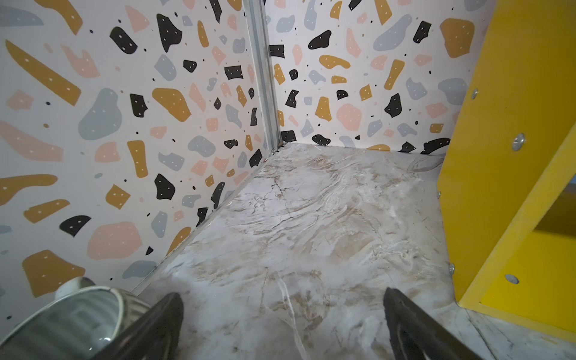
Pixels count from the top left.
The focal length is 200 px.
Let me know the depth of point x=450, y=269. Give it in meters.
0.213
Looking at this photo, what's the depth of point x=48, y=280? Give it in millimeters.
224
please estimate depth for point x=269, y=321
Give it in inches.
7.9
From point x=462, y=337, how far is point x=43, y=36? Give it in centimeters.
46.8
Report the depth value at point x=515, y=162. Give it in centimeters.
13.8
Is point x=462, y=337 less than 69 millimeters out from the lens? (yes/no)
No
